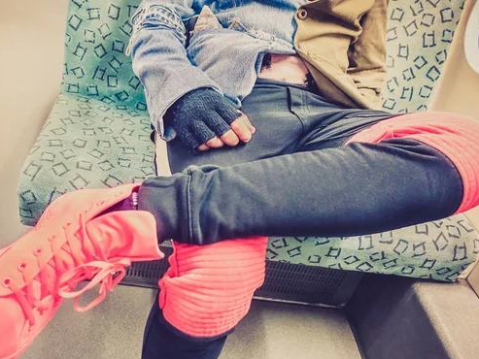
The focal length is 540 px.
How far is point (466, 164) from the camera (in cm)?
63.7
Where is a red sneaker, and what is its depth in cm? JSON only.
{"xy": [41, 277], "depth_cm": 62.8}
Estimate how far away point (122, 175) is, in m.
0.897
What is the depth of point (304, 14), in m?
0.879
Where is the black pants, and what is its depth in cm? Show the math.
Pixel: (300, 176)
Opposite edges: (140, 190), (455, 167)
Size in the image = sqrt((455 - 140)^2 + (190 - 167)^2) = 316 px
Real size: about 37.1 cm
Distance from the camera = focal length * real size / size in the image = 540 * 37.1 / 316 = 63.4 cm
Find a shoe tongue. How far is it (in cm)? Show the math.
Pixel: (125, 235)
Opposite edges: (85, 226), (156, 242)
Size in the image = sqrt((156 - 85)^2 + (242 - 226)^2) = 73 px
Real size: about 8.6 cm
Distance from the camera = focal length * real size / size in the image = 540 * 8.6 / 73 = 63.6 cm
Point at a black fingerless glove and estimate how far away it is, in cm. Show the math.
Pixel: (201, 116)
Opposite edges: (166, 124), (235, 108)
Size in the image = sqrt((235 - 166)^2 + (124 - 108)^2) = 71 px
Real size: about 9.8 cm
Distance from the camera = focal length * real size / size in the image = 540 * 9.8 / 71 = 74.5 cm
